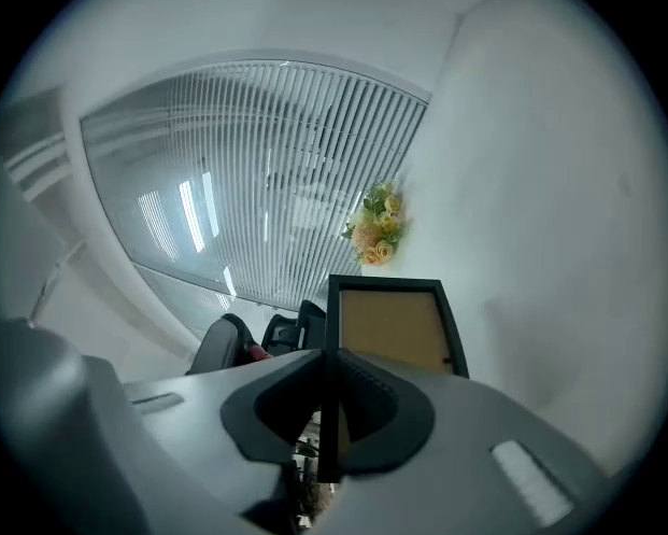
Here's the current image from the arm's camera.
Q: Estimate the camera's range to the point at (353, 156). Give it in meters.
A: The depth is 0.426 meters.
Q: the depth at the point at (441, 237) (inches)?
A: 8.3 inches from the camera.
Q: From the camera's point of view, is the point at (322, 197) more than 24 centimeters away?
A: yes
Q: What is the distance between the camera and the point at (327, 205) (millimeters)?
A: Roughly 545 millimeters.
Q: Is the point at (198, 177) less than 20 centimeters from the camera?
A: no
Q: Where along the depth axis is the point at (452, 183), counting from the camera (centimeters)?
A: Roughly 20.0 centimeters from the viewpoint.
